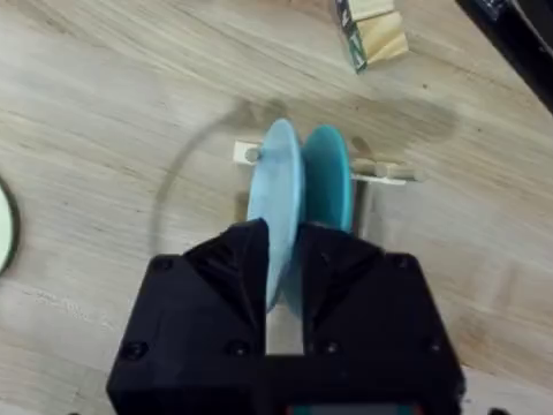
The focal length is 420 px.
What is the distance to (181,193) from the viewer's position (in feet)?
1.023

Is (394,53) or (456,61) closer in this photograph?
(394,53)

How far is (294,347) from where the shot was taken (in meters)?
0.330

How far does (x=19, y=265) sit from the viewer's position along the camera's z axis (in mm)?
310

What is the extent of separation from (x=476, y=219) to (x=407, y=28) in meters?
0.155

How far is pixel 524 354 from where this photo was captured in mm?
339

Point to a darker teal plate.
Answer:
(328, 185)

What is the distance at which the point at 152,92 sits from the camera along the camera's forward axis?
30.4cm

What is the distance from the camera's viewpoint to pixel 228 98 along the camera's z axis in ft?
1.007

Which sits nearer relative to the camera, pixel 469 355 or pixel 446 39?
pixel 446 39

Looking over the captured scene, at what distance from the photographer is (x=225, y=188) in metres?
0.313

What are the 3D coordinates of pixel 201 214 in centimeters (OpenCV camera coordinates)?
(-5.6, 0.6, 31.4)

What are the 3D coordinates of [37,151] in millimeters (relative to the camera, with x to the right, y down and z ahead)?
(-172, -40, 303)

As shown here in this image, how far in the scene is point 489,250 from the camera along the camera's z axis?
32.9 centimetres

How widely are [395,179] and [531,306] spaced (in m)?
0.156

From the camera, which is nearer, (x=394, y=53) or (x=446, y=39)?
(x=394, y=53)

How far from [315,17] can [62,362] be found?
31.7 cm

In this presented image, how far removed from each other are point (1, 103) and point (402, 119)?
0.290 meters
